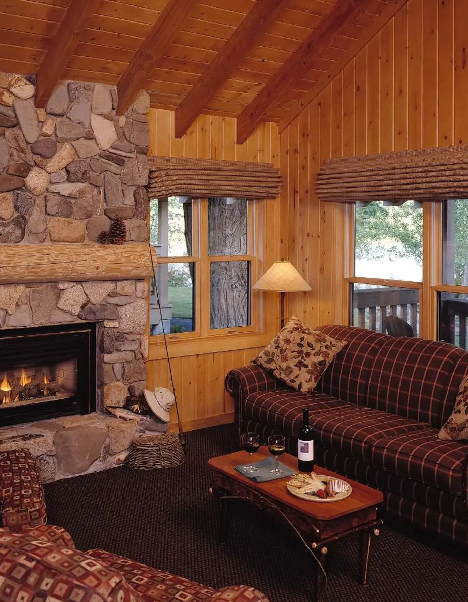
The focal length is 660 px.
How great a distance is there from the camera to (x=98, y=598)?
1562 mm

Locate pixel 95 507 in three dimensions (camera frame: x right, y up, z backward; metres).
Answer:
(-0.86, -1.26, -4.14)

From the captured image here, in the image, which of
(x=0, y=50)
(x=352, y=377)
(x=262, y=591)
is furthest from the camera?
(x=352, y=377)

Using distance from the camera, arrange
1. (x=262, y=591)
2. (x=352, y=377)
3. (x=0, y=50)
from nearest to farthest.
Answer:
(x=262, y=591), (x=0, y=50), (x=352, y=377)

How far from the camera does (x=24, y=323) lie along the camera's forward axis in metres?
4.55

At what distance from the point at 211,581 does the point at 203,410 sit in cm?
255

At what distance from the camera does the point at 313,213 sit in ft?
18.9

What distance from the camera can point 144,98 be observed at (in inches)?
193

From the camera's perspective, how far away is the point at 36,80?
14.5 feet

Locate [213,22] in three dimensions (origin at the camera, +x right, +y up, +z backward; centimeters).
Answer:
(-14, 197, -453)

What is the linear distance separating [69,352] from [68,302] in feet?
1.31

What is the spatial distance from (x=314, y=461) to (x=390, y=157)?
2.32 meters

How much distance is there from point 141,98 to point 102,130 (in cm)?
42

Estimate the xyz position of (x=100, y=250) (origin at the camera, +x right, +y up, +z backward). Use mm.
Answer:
(-970, 371, -4746)

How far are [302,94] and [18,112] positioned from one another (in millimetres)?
2475

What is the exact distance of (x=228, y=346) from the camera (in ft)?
19.3

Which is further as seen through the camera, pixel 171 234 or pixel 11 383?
pixel 171 234

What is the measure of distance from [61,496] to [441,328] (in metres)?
2.91

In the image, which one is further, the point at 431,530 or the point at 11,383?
the point at 11,383

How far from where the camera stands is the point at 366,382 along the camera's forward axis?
15.6 ft

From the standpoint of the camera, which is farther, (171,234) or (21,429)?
(171,234)

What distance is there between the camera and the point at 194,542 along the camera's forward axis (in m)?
3.67

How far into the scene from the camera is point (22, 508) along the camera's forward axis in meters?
3.15
